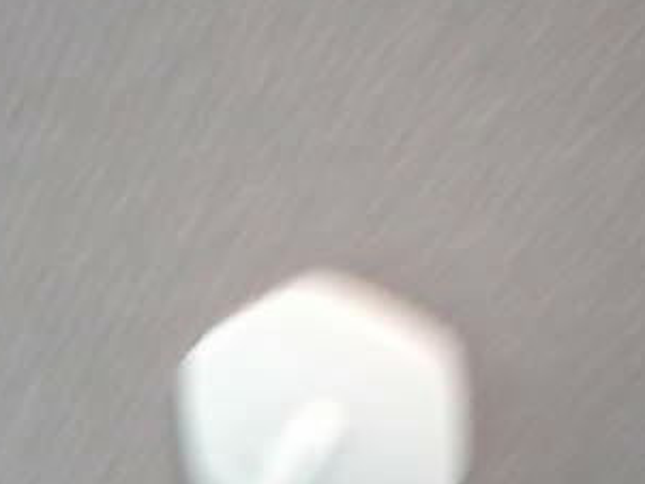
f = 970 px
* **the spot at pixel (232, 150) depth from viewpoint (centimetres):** 10
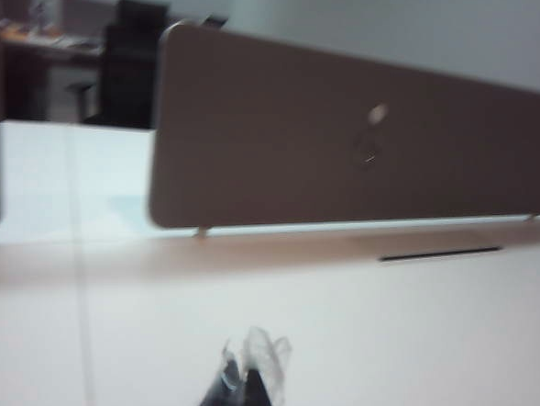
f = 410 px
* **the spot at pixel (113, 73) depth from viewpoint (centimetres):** 282
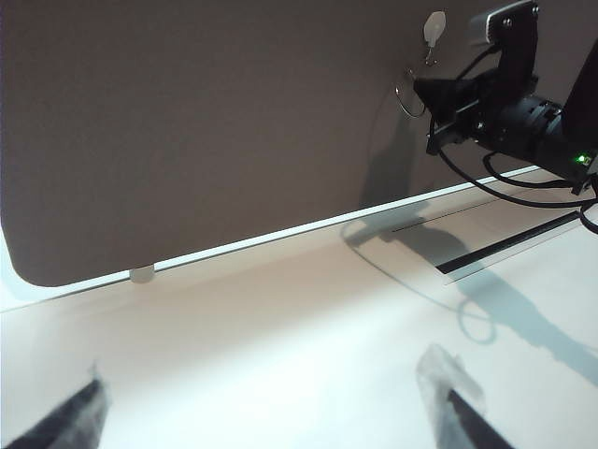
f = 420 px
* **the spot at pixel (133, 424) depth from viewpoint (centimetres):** 31
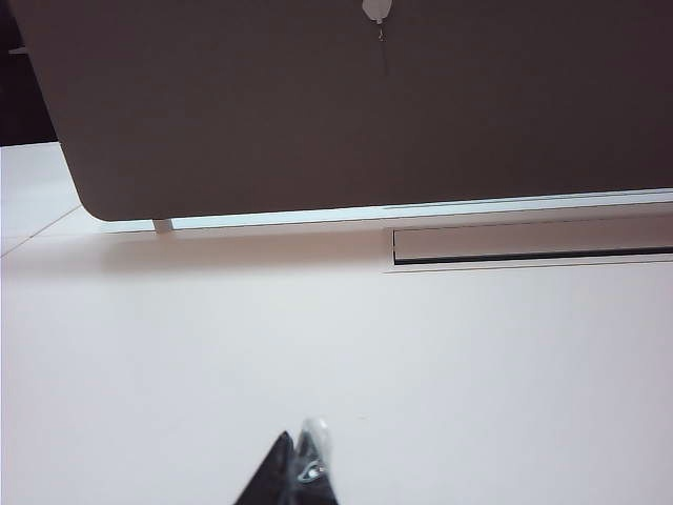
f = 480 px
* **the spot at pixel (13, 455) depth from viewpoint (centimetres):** 32
